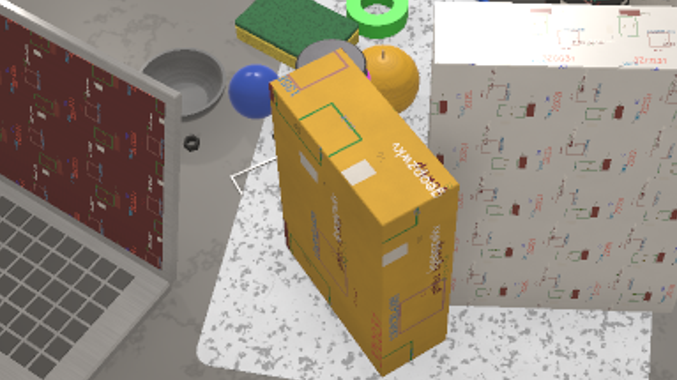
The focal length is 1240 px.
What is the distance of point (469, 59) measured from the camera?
0.776 meters

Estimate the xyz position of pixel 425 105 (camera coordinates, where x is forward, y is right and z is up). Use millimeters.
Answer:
(1136, 79, 78)

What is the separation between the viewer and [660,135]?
0.819 meters

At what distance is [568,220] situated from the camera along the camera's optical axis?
0.904m

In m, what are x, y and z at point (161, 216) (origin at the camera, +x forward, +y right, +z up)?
(0.974, -0.138, -0.021)

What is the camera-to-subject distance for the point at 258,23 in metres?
1.167

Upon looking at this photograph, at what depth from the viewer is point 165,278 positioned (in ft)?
3.344

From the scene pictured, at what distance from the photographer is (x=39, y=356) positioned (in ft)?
3.221

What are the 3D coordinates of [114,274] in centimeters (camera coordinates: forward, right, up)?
(102.4, -18.4, -6.9)

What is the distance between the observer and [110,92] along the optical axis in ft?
3.037

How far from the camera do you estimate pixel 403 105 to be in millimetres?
1099

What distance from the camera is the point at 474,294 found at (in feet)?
3.266
